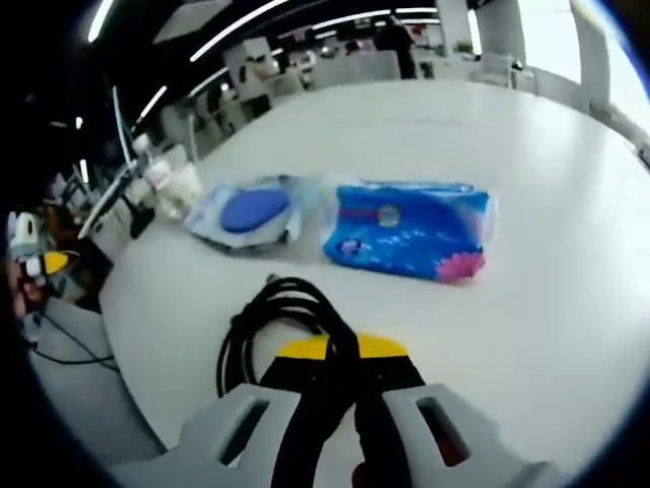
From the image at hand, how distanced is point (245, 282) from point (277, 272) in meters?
0.035

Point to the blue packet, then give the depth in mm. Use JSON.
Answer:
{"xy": [406, 229], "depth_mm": 169}

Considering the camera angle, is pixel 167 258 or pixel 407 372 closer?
pixel 407 372

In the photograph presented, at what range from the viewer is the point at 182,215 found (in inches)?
11.29

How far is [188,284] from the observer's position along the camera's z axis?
20.7cm

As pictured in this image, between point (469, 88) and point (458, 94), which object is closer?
point (458, 94)

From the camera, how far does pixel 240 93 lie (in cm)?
243.5

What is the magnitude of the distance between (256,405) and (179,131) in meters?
4.927

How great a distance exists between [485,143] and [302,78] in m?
2.939

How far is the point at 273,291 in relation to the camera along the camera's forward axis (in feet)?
0.530

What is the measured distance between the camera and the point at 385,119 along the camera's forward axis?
0.376 metres

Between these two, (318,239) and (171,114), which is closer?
(318,239)

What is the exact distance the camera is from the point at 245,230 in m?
0.223

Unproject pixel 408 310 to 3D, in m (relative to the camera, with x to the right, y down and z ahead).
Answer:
(0.050, 0.049, 0.136)

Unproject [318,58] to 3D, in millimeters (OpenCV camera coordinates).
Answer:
(-280, -2932, 2607)

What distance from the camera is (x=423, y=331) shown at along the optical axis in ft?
0.403

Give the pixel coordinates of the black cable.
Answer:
[268, 317]

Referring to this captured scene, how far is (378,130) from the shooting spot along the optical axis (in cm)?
34.5

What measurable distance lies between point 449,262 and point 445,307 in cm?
3.3

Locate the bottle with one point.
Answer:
[152, 168]
